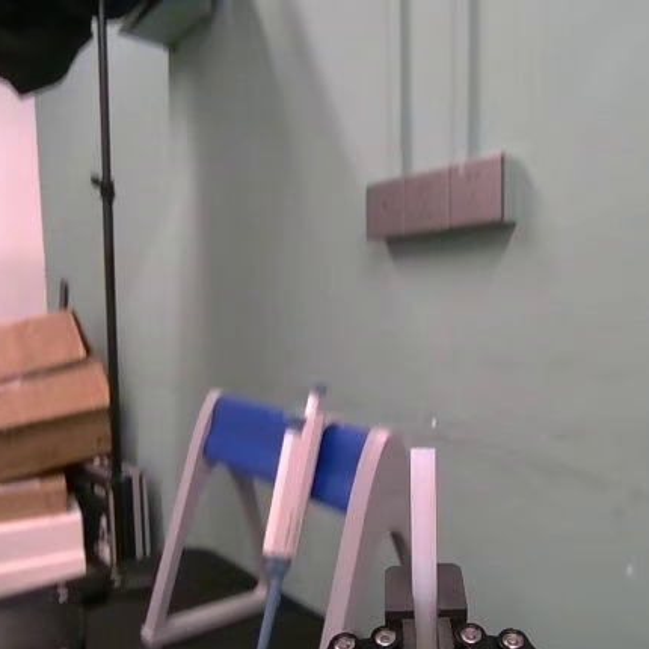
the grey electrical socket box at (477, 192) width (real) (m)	0.09
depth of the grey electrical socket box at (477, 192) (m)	0.79
